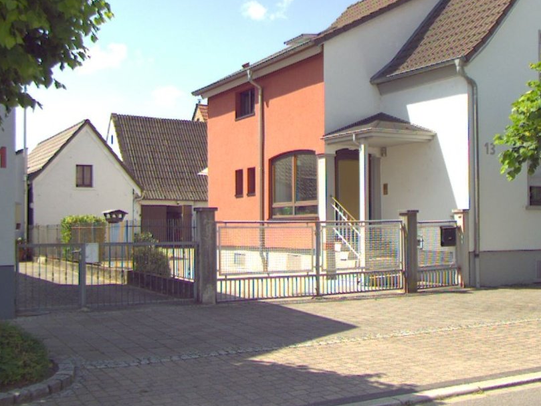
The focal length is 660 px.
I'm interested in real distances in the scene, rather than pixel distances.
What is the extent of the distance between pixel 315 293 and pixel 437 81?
5.87 metres

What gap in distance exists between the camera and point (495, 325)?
9.60 m

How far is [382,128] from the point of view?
14.7 meters

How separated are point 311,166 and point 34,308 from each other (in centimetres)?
1014

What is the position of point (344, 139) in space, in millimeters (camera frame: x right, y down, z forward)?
(1730, -1416, 15398)

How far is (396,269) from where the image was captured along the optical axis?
13709 mm

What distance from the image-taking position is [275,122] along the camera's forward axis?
58.7 ft

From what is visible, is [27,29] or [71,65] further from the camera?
[71,65]

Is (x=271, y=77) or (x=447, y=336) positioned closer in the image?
(x=447, y=336)

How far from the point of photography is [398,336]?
344 inches

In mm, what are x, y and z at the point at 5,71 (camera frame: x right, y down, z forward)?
(-2306, -1094, 5670)

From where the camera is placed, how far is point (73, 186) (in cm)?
2590

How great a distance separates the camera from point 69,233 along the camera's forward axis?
19.5m

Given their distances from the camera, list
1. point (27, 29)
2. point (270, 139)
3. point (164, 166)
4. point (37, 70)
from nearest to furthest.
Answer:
1. point (27, 29)
2. point (37, 70)
3. point (270, 139)
4. point (164, 166)

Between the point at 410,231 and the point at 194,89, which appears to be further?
the point at 194,89

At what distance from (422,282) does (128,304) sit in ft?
22.6

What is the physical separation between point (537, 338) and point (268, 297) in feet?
15.8

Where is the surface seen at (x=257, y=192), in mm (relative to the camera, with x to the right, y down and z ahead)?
(-385, -283, 18560)

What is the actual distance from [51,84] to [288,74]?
434 inches

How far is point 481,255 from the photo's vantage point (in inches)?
586

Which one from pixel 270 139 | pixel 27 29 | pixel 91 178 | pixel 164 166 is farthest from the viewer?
pixel 164 166

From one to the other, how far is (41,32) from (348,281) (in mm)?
8699

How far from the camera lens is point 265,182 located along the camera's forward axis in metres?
18.4
